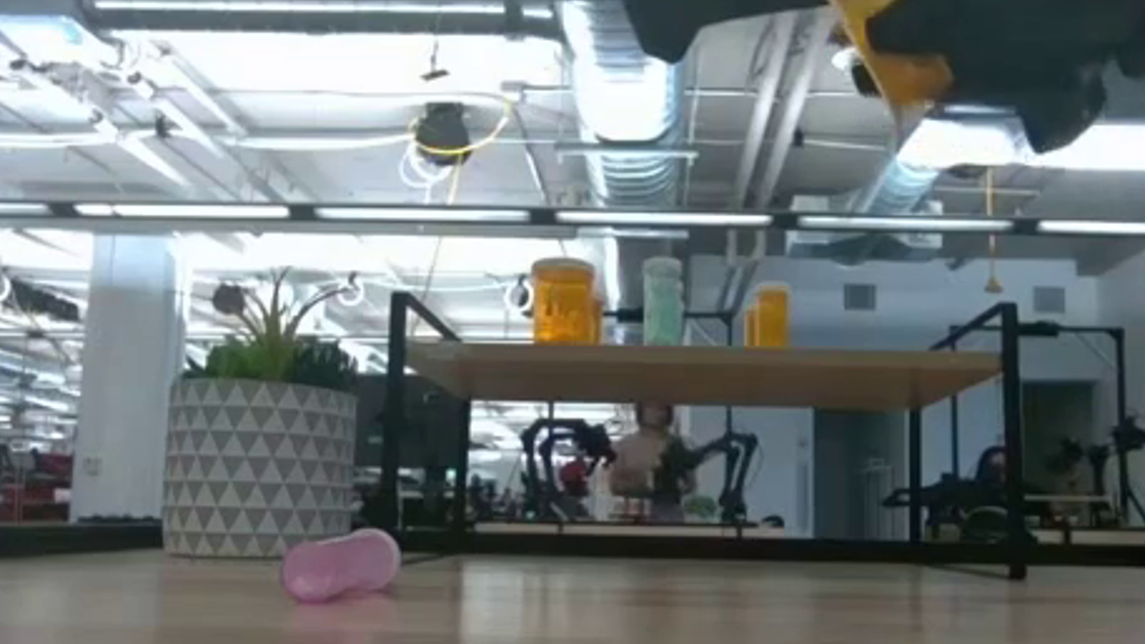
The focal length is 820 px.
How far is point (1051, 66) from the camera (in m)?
0.290
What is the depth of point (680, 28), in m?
0.351
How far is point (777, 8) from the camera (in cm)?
32.6
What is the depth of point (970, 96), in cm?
29.3
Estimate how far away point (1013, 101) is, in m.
0.295
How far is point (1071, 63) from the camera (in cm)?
32.4
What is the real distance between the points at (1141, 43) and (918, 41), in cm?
8.7
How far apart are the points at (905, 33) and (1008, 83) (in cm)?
5.5
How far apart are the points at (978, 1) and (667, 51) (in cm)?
15.8
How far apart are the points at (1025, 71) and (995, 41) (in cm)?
4.4
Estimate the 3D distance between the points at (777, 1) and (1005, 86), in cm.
9.4
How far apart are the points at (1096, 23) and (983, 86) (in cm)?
5.1
